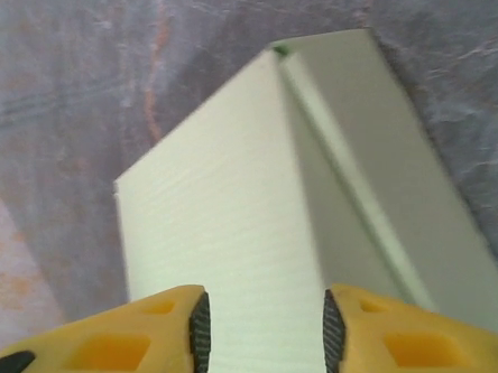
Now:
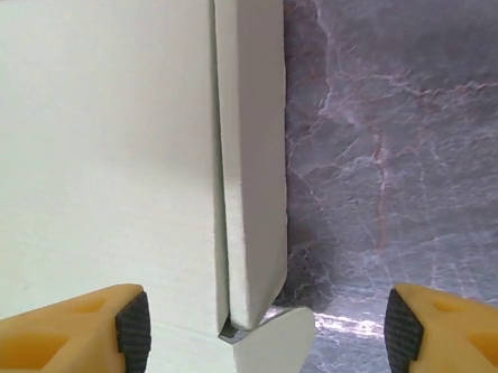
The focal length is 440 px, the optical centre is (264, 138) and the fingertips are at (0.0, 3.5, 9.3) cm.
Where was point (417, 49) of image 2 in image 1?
[489, 5]
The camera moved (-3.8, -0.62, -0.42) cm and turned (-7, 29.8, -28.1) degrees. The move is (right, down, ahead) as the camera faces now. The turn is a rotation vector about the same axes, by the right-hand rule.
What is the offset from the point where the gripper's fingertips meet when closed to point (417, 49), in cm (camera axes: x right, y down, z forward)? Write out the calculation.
Same point in image 1: (489, 5)
Lens distortion: small
Without the rotation = (489, 5) rotated by (7, -29.8, 28.1) degrees = (297, 26)
Parallax in x = 297 - 417 = -120 px
Pixels from centre = 297 - 264 = 33 px
Depth = (focal length * move right - pixels from centre * move ahead) / parallax = (440 * (-3.8) - 33 * (-0.42)) / (-120) = (-1672 - (-13.86)) / (-120) = -1658.14 / (-120) = 13.8 cm
Right of the camera = (x - centre x) * depth / focal length = (417 - 264) * 13.8 / 440 = 4.8 cm
Down from the camera = (y - centre y) * depth / focal length = (49 - 138) * 13.8 / 440 = -2.8 cm
Offset = (right, down, depth) - fingertips = (4.8, -2.8, 13.8) - (0.0, 3.5, 9.3) = (4.8, -6.3, 4.5) cm
Would closing now pinch that exact spot? no
